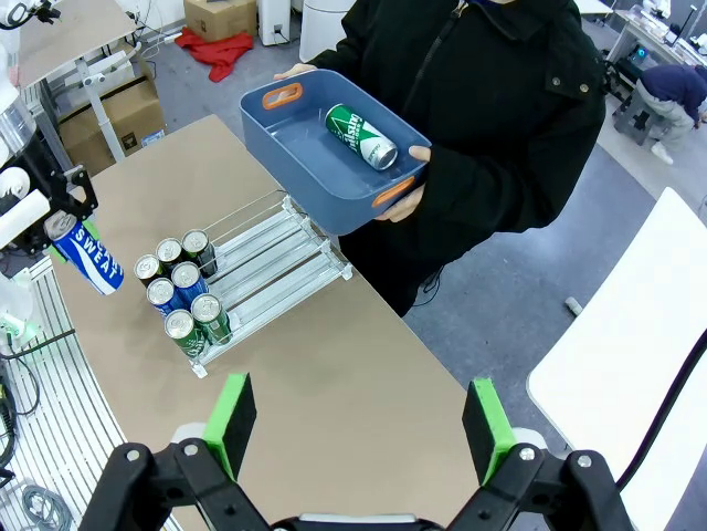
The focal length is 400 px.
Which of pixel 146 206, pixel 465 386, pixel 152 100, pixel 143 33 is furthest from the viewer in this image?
pixel 143 33

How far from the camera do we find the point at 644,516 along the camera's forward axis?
628 mm

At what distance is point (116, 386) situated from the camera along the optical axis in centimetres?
68.0

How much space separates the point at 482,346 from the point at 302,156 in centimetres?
141.1

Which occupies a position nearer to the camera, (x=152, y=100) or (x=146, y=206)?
(x=146, y=206)

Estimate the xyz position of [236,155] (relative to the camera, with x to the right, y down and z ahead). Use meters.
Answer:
(-0.305, -0.320, 0.988)

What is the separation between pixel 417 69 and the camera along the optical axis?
60.5 cm

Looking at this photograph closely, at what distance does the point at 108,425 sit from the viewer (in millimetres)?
754

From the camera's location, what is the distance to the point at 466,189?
586 millimetres

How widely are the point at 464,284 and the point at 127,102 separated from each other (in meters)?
2.058

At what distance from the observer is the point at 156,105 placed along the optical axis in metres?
1.837

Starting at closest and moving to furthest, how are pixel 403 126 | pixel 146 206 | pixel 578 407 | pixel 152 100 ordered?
pixel 403 126 < pixel 578 407 < pixel 146 206 < pixel 152 100

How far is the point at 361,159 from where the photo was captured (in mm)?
661

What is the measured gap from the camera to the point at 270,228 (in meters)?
0.881

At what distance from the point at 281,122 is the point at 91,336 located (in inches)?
23.57

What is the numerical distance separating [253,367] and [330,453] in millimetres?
218

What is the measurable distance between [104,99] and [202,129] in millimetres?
1382

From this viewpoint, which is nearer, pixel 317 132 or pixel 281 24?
pixel 317 132

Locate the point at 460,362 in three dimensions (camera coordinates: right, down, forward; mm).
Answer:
(490, 388, 1728)

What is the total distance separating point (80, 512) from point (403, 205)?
0.970m

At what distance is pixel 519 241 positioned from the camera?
6.800 feet

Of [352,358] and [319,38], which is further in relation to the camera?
[319,38]

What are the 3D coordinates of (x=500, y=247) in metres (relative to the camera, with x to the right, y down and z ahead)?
(0.806, -0.158, 2.043)
